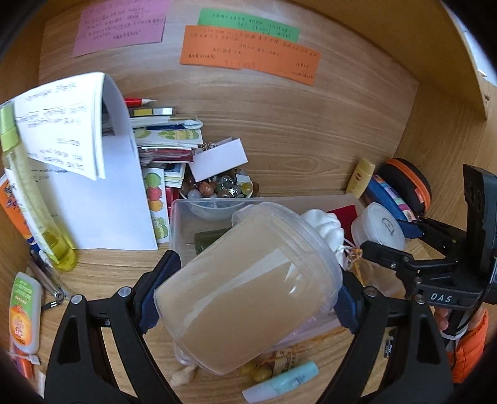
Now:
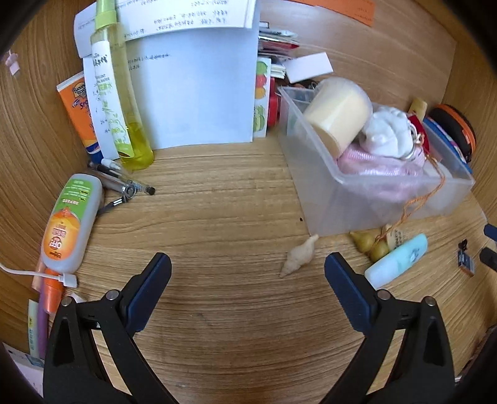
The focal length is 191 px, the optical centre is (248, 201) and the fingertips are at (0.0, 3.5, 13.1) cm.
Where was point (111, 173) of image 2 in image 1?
[46, 271]
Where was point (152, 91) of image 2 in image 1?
[62, 202]
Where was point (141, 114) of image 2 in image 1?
[57, 223]
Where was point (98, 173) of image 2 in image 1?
[37, 270]
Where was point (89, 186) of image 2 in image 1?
[31, 288]
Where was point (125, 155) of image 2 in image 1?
[52, 260]
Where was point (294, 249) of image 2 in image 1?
[174, 373]
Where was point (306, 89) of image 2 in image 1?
[202, 199]
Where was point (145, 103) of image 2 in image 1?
[60, 211]
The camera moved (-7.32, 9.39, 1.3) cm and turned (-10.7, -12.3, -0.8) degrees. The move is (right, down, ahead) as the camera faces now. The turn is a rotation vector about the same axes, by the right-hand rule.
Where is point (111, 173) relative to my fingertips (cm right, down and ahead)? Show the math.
Match in image 1: (46, 271)
Lens distortion: too large to triangulate
Estimated depth ≈ 18.7 cm
Right of the camera ≈ -16.6 cm
Down from the camera ≈ -3.4 cm
From the fingertips = (right, down, depth) - fingertips = (-16.6, -3.4, 18.7) - (0.0, 3.5, 13.1) = (-16.6, -6.9, 5.6) cm
Would the fingertips close on that exact spot? no
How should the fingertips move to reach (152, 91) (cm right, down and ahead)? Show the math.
Match in image 1: (62, 202)
Lens distortion: too large to triangulate
Estimated depth ≈ 17.2 cm
Right of the camera ≈ -11.1 cm
Down from the camera ≈ -12.5 cm
From the fingertips = (right, down, depth) - fingertips = (-11.1, -12.5, 17.2) - (0.0, 3.5, 13.1) = (-11.1, -16.0, 4.1) cm
Would the fingertips close on that exact spot? no
